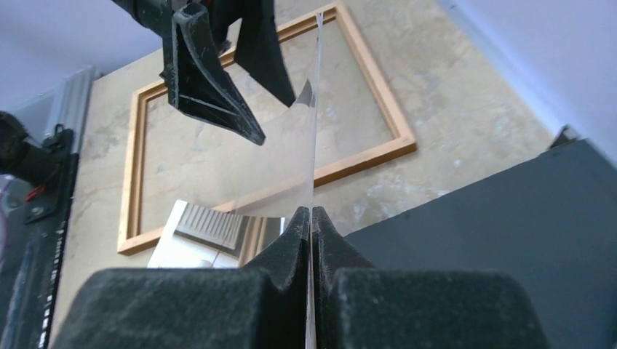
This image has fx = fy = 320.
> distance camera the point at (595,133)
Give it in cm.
about 31.8 centimetres
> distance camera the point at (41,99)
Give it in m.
about 0.742 metres
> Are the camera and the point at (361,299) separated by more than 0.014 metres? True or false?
true
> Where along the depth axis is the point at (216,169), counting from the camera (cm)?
about 48.3 centimetres
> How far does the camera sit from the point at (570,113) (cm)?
about 34.1 centimetres
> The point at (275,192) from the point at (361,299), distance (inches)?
about 15.6 inches
